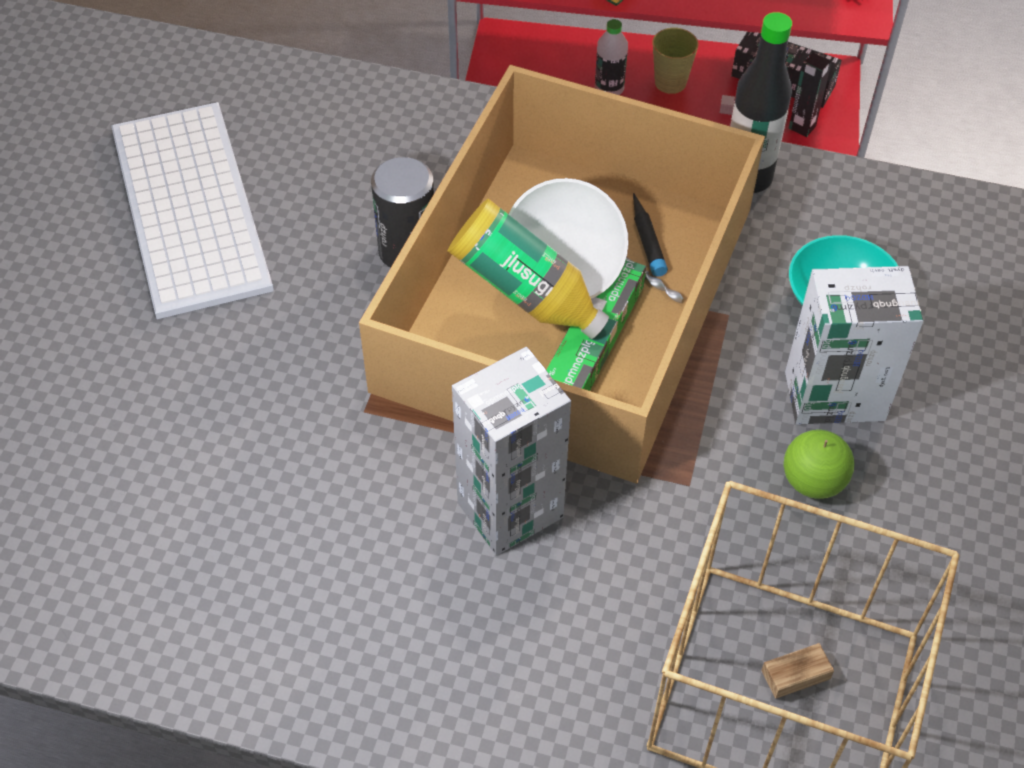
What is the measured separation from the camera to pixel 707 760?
1317 mm

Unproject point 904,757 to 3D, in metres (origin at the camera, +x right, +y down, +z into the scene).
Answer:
(0.307, 0.293, 1.150)

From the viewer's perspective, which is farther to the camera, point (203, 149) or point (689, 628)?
point (203, 149)

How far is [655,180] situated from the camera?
5.613 feet

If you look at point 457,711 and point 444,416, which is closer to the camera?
point 457,711

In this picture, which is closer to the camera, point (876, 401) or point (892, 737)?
point (892, 737)

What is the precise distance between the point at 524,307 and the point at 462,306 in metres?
0.124

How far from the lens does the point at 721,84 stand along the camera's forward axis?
9.855 feet

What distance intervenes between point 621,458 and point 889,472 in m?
0.278

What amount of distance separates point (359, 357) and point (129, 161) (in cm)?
39.3

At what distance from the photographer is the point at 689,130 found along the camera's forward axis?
1.629 metres

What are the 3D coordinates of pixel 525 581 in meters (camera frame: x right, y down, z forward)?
(0.013, 0.191, 1.421)

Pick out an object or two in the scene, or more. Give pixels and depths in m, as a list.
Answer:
- block [797, 670]: 1.346 m
- box [511, 449]: 1.297 m

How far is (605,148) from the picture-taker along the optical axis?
170.2 cm

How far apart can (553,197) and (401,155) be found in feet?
0.826

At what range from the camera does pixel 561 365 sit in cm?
152.2

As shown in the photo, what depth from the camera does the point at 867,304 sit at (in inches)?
55.25

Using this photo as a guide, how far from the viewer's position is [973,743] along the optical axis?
1.328 meters
